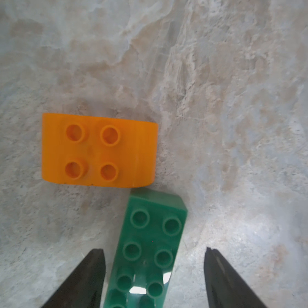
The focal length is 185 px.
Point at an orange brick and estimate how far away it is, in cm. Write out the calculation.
Position in the image: (98, 150)
Edge pixels: (41, 147), (156, 155)
Size in pixels = √((156 − 41)² + (155 − 147)²) = 115 px
Actual size ≈ 5.5 cm
Distance = focal length × actual size / size in pixels = 185 × 5.5 / 115 = 8.8 cm
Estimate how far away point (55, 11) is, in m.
0.090
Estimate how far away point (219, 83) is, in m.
0.104
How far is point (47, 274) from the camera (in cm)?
10.8
